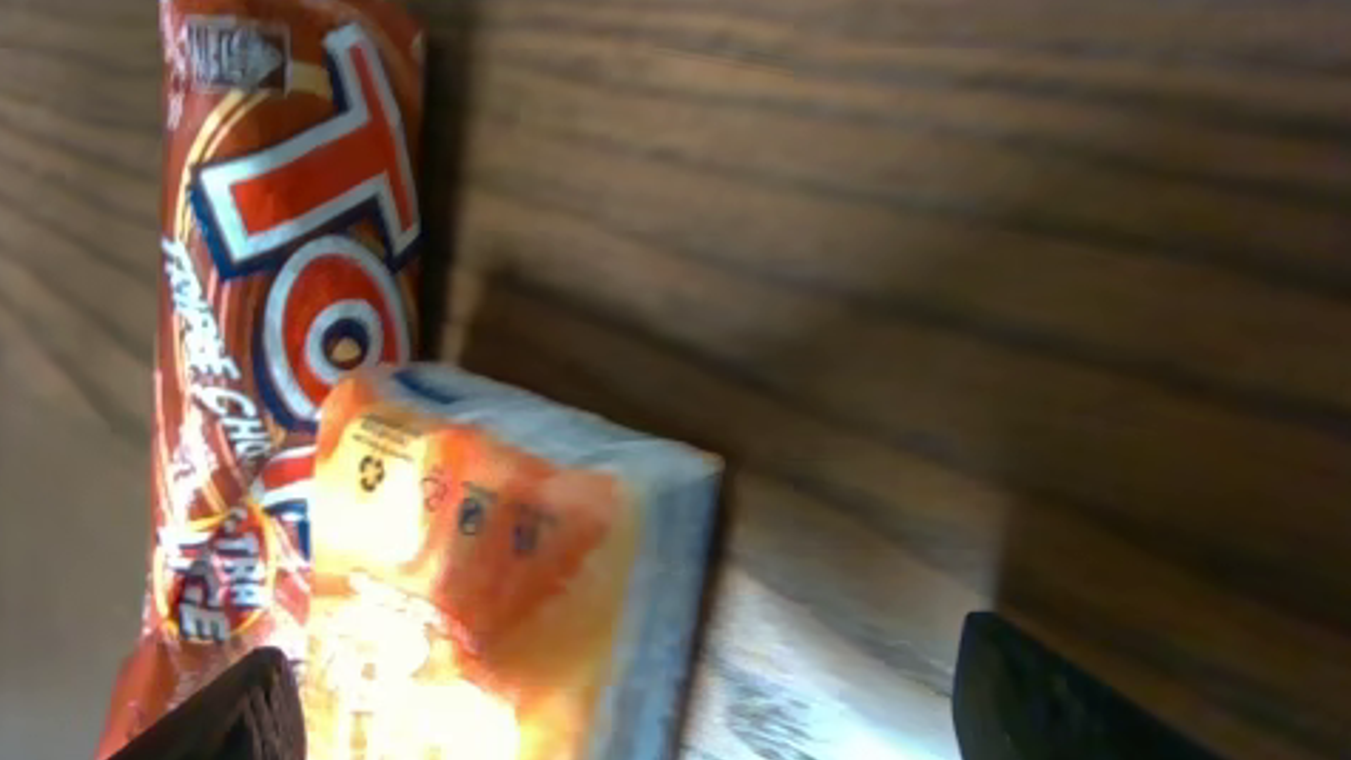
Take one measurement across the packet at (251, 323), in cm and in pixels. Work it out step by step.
Actual size ≈ 3.6 cm
Edge pixels: (160, 319), (413, 332)
Apparent size = √((413 − 160)² + (332 − 319)²) = 253 px
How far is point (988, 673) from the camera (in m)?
0.083
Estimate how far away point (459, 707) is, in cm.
10.6
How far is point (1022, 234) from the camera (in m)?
0.100
